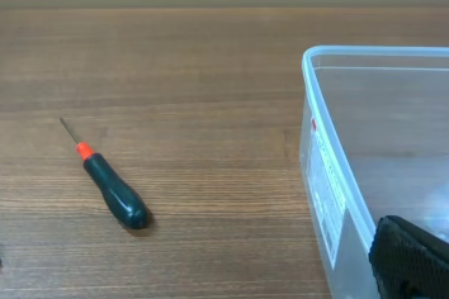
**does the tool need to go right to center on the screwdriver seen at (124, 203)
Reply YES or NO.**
NO

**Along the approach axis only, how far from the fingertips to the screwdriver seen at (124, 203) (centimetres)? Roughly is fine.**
approximately 16 centimetres

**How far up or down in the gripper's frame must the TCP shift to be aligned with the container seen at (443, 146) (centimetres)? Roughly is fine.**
down: 12 centimetres

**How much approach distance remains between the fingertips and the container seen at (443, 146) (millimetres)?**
approximately 213 millimetres

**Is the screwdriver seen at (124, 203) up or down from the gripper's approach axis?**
down

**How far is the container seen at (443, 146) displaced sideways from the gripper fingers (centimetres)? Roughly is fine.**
right: 22 centimetres

